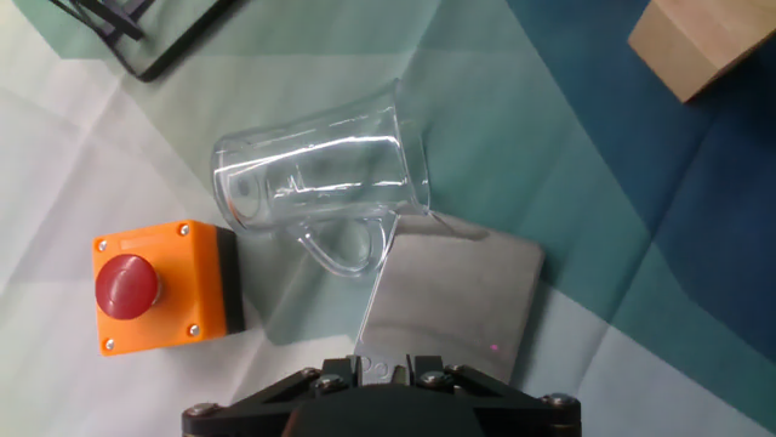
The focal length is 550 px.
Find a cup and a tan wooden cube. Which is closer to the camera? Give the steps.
Cup: at (317, 170), depth ≈ 36.2 cm
Tan wooden cube: at (694, 37), depth ≈ 32.2 cm
Comparison: 32.2 < 36.2
Closer to the camera: tan wooden cube
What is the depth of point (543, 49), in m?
0.397
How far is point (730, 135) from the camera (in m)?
0.369
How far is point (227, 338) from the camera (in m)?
0.402
